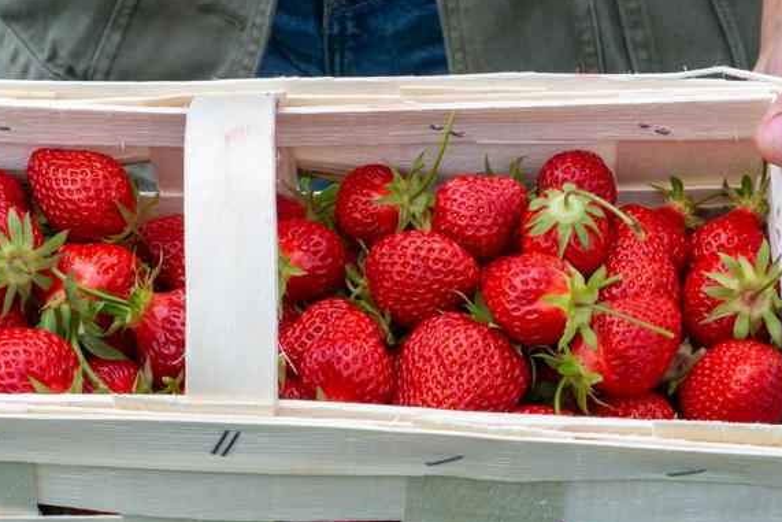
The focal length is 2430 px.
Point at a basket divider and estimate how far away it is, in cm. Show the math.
Location: (230, 248)
Endpoints: (228, 96), (234, 399)
Apparent span = √((234 - 228)² + (399 - 96)²) = 303 px
True span ≈ 8.9 cm
Distance = focal length × true span / apparent span = 2430 × 8.9 / 303 = 71.4 cm
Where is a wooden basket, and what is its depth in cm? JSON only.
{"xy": [214, 436], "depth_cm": 71.6}
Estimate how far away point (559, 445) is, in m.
0.713
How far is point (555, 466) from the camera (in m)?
0.722
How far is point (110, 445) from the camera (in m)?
0.724
